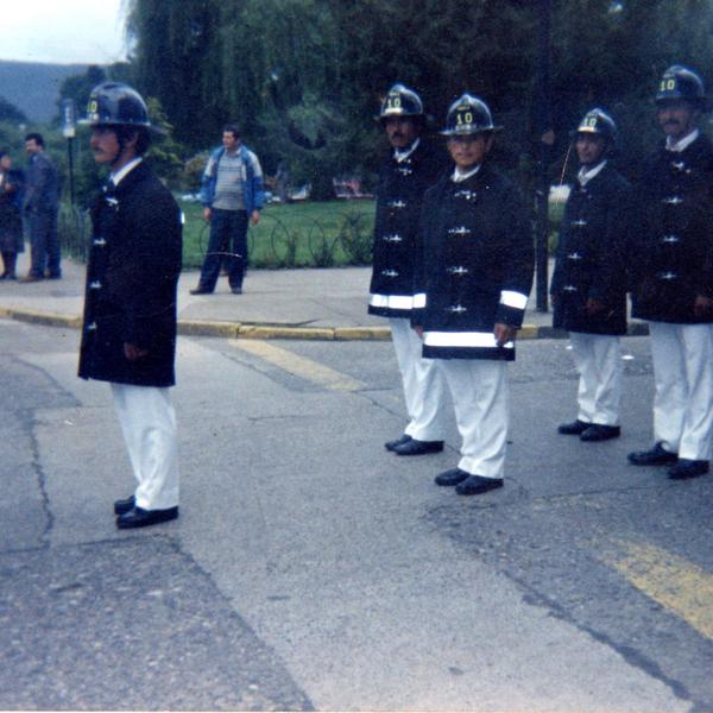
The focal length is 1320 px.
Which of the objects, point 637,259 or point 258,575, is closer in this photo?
point 258,575

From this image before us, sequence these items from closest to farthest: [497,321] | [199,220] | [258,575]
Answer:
1. [258,575]
2. [497,321]
3. [199,220]

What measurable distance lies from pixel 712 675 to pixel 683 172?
3.29 meters

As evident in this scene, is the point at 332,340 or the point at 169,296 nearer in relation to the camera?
the point at 169,296

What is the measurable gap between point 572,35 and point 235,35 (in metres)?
14.7

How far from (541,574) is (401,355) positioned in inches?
101

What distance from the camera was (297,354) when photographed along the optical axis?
11586mm

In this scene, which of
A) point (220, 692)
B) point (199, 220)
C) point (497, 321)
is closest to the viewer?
point (220, 692)

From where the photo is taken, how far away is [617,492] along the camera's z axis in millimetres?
6691

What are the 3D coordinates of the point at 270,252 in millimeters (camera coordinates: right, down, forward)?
(-1321, -1595, 20219)

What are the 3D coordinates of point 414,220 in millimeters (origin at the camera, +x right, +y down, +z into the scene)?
(323, -763, 7395)

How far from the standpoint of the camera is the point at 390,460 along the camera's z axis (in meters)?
7.45

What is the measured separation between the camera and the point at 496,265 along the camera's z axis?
6.57 meters

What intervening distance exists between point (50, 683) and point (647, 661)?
1963 millimetres

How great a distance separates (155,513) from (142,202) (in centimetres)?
144

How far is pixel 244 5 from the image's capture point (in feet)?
129

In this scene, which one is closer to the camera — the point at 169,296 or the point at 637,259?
the point at 169,296

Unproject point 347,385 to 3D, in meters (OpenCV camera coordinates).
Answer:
(-0.07, 0.22, 9.90)

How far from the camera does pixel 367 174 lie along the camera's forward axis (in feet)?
111

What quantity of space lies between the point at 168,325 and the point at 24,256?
1761 centimetres

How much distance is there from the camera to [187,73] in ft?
138

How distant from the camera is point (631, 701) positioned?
13.4 feet

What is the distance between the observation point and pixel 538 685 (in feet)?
13.8
